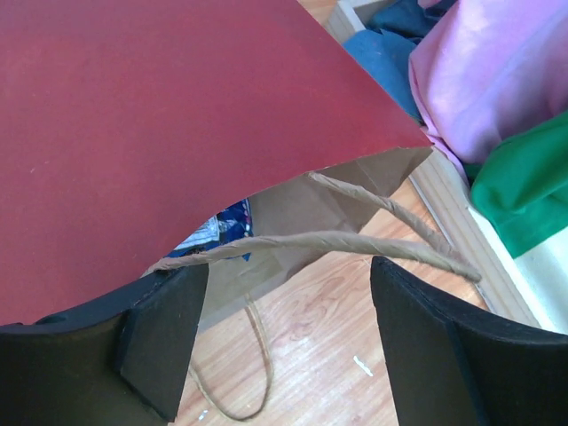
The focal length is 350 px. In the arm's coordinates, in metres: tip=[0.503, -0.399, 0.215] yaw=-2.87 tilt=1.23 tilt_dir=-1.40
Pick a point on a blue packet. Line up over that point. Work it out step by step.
Blue packet: pixel (222, 226)
Going straight down, the gripper lands at: (235, 301)
Error right in the picture ≈ -0.021 m
Error up in the picture ≈ 0.055 m
Picture right, in the arm's axes = (cos(yaw), sin(yaw)) = (cos(-2.87), sin(-2.87)) = (-0.963, -0.268)
Picture up, in the arm's axes = (-sin(yaw), cos(yaw)) = (0.268, -0.963)
Move = error right × picture right + error up × picture up = -0.021 × (-0.963, -0.268) + 0.055 × (0.268, -0.963) = (0.035, -0.047) m
Target = tip + move = (0.503, -0.399) + (0.035, -0.047) = (0.538, -0.446) m
Distance to move = √(0.035² + (-0.047)²) = 0.059 m
Lined up to begin with (within 0.02 m)? 0.059 ≥ 0.02, so no
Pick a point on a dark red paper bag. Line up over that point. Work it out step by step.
Dark red paper bag: pixel (160, 115)
Going straight down, the gripper lands at: (235, 301)
Error right in the picture ≈ -0.069 m
Error up in the picture ≈ 0.092 m
Picture right, in the arm's axes = (cos(yaw), sin(yaw)) = (cos(-2.87), sin(-2.87)) = (-0.963, -0.268)
Picture up, in the arm's axes = (-sin(yaw), cos(yaw)) = (0.268, -0.963)
Move = error right × picture right + error up × picture up = -0.069 × (-0.963, -0.268) + 0.092 × (0.268, -0.963) = (0.091, -0.070) m
Target = tip + move = (0.503, -0.399) + (0.091, -0.070) = (0.594, -0.469) m
Distance to move = √(0.091² + (-0.070)²) = 0.115 m
Lined up to begin with (within 0.02 m)? 0.115 ≥ 0.02, so no
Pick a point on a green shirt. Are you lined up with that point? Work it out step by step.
Green shirt: pixel (524, 186)
Going straight down, the gripper lands at: (235, 301)
Error right in the picture ≈ 0.254 m
Error up in the picture ≈ 0.108 m
Picture right, in the arm's axes = (cos(yaw), sin(yaw)) = (cos(-2.87), sin(-2.87)) = (-0.963, -0.268)
Picture up, in the arm's axes = (-sin(yaw), cos(yaw)) = (0.268, -0.963)
Move = error right × picture right + error up × picture up = 0.254 × (-0.963, -0.268) + 0.108 × (0.268, -0.963) = (-0.216, -0.172) m
Target = tip + move = (0.503, -0.399) + (-0.216, -0.172) = (0.287, -0.571) m
Distance to move = √((-0.216)² + (-0.172)²) = 0.276 m
Lined up (within 0.02 m)? 0.276 ≥ 0.02, so no
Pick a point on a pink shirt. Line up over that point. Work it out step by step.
Pink shirt: pixel (497, 80)
Going straight down, the gripper lands at: (235, 301)
Error right in the picture ≈ 0.214 m
Error up in the picture ≈ 0.199 m
Picture right, in the arm's axes = (cos(yaw), sin(yaw)) = (cos(-2.87), sin(-2.87)) = (-0.963, -0.268)
Picture up, in the arm's axes = (-sin(yaw), cos(yaw)) = (0.268, -0.963)
Move = error right × picture right + error up × picture up = 0.214 × (-0.963, -0.268) + 0.199 × (0.268, -0.963) = (-0.153, -0.249) m
Target = tip + move = (0.503, -0.399) + (-0.153, -0.249) = (0.350, -0.648) m
Distance to move = √((-0.153)² + (-0.249)²) = 0.292 m
Lined up to begin with (within 0.02 m)? 0.292 ≥ 0.02, so no
